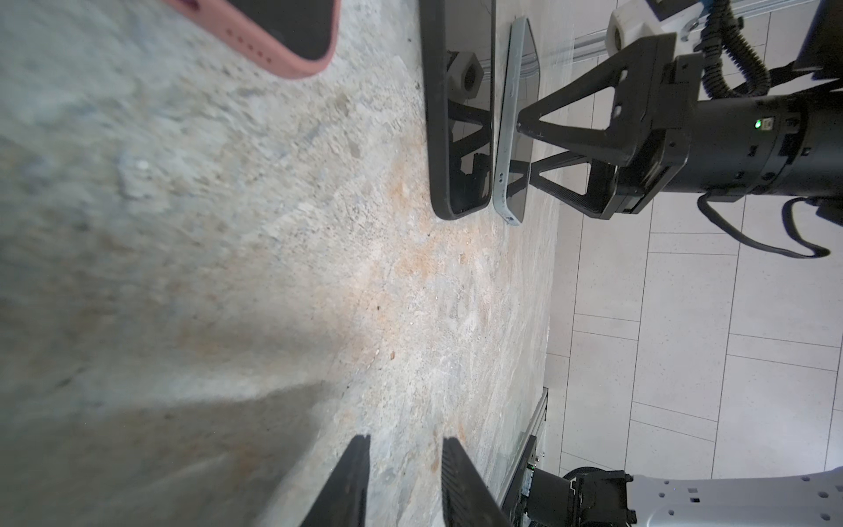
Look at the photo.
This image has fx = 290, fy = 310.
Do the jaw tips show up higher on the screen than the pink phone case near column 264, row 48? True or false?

False.

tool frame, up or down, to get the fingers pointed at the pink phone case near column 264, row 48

Up.

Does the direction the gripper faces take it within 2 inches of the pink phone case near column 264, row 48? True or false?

false

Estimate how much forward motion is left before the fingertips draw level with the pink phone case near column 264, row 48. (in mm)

Approximately 20 millimetres.

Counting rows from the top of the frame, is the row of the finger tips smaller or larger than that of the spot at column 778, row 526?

Smaller.

